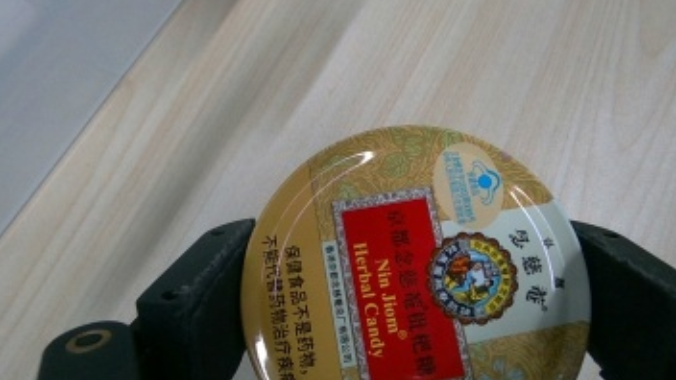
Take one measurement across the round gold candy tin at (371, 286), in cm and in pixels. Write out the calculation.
Physical size ≈ 6.6 cm
Edges: (242, 286), (586, 286)
Size in pixels = 586 - 242 = 344 px
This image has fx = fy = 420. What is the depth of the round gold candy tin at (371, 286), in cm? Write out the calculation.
Depth = focal length * physical size / size in pixels = 420 * 6.6 / 344 = 8.1 cm
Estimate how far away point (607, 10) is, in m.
0.16
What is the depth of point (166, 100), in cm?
14.6
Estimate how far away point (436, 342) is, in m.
0.08
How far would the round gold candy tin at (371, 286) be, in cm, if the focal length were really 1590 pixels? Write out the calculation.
Depth = focal length * physical size / size in pixels = 1590 * 6.6 / 344 = 30.5 cm
